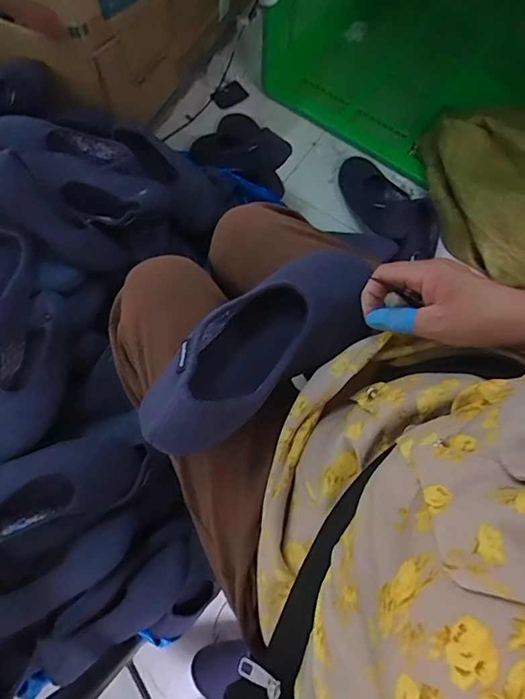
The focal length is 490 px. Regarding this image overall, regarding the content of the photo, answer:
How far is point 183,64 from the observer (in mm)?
1140

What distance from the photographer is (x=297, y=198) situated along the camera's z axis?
44.44 inches

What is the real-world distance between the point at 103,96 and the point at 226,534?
0.88 m

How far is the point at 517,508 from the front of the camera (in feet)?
0.66

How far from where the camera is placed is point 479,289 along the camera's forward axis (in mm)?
370

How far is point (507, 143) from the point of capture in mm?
1016

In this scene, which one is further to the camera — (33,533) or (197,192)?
(197,192)

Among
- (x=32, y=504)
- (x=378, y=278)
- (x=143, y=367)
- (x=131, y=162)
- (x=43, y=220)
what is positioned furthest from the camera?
(x=131, y=162)

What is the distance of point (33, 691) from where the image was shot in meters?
0.72

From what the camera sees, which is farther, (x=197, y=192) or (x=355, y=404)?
(x=197, y=192)

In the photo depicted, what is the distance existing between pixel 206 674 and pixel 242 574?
441 mm

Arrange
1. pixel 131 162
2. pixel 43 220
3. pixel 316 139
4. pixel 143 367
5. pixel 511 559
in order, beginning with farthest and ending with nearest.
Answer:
pixel 316 139 > pixel 131 162 > pixel 43 220 > pixel 143 367 > pixel 511 559

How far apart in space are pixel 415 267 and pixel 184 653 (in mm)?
738

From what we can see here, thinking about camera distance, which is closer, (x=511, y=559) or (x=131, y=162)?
(x=511, y=559)

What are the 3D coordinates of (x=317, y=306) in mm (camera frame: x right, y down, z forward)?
(50, -38, 436)

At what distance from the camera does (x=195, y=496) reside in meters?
0.45

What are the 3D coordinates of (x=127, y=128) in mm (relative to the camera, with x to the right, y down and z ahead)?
(-235, -385, 847)

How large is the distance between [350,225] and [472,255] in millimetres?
270

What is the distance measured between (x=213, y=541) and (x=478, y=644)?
289mm

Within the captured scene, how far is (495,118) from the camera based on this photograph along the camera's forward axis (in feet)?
3.25

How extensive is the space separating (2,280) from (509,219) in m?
0.92

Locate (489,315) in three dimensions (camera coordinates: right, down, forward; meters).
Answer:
(0.171, -0.026, 0.367)

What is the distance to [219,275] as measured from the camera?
56.3cm
